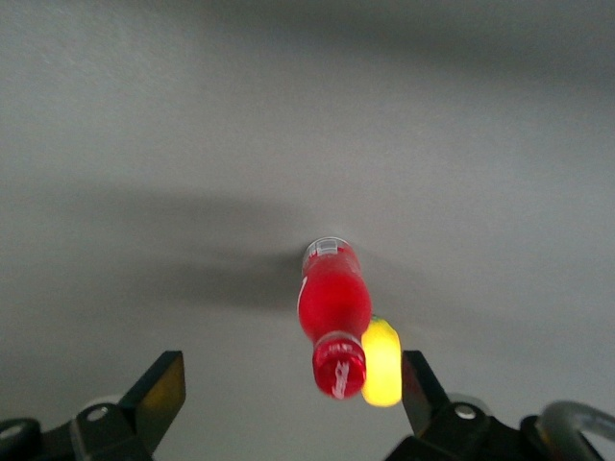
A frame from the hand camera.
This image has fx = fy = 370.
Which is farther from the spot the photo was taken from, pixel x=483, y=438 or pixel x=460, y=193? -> pixel x=460, y=193
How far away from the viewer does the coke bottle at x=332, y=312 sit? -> 21.1 cm
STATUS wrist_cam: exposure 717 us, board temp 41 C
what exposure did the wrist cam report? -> 717 us
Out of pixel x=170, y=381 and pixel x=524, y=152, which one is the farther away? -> pixel x=524, y=152
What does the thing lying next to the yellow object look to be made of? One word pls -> Plastic
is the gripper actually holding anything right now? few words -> No, nothing held between the fingers
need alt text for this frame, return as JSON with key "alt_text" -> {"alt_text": "Wrist camera view of a red bottle and a yellow object on a plain grey surface, with black gripper fingers at the bottom edge"}
